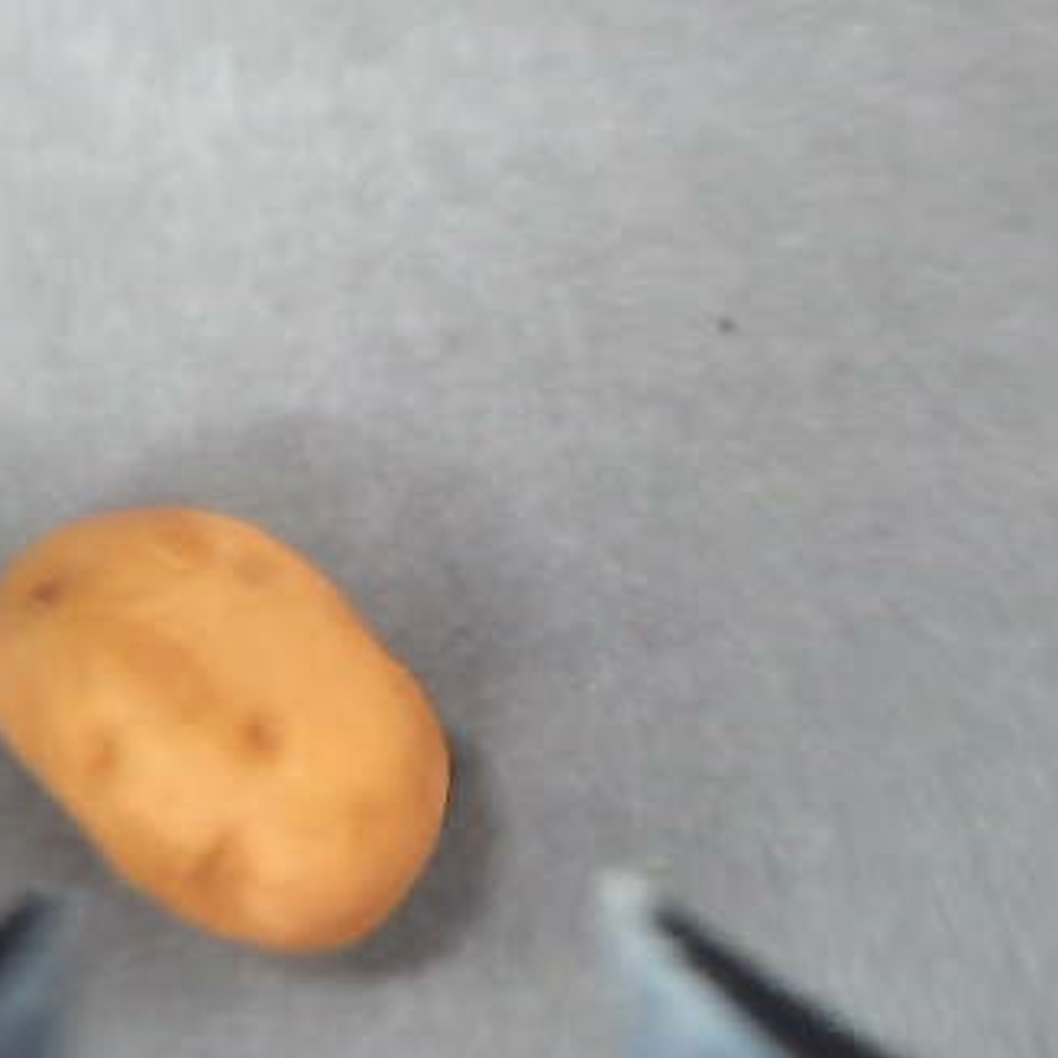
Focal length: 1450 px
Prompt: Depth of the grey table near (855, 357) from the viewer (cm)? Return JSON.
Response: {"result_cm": 31.9}

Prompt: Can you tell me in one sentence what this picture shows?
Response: A yellowish-brown potato lies on a plain grey surface, with the blurry tips of a gripper's two fingers at the bottom of the view.

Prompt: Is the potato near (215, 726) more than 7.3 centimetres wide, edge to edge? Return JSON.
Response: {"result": false}

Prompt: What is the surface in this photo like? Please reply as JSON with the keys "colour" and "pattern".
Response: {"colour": "grey", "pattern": "plain"}

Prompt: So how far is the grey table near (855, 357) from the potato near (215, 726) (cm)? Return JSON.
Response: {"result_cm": 17.6}

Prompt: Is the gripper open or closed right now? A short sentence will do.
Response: The gripper is open, with its two fingers spread apart.

